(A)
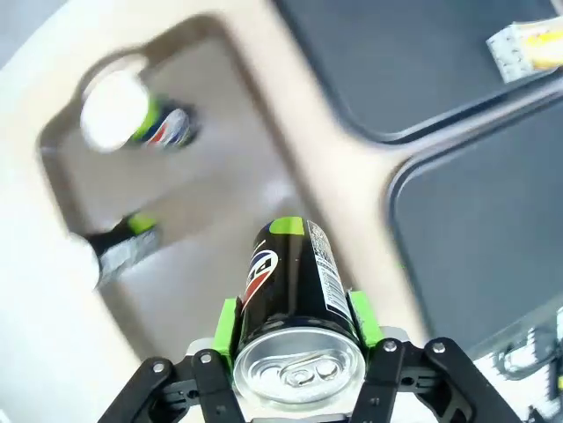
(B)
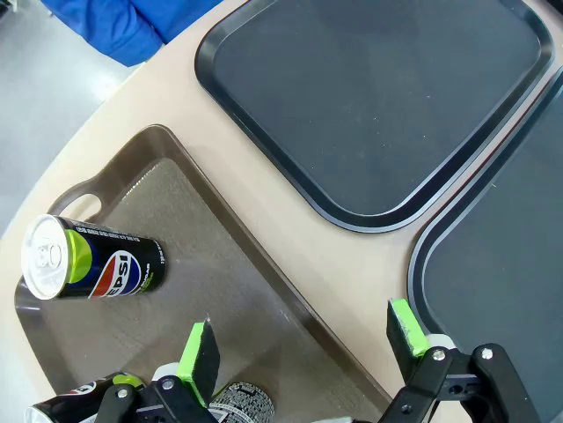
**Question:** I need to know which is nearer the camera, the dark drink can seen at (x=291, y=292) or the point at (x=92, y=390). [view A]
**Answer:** dark drink can seen at (x=291, y=292)

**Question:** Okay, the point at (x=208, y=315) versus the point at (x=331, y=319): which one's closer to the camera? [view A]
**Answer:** point at (x=331, y=319)

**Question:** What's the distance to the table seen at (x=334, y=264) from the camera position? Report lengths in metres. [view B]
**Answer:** 0.240

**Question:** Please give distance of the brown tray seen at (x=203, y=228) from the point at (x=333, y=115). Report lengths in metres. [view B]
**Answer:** 0.143

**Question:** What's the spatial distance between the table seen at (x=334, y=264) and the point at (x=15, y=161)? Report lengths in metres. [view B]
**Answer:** 1.783

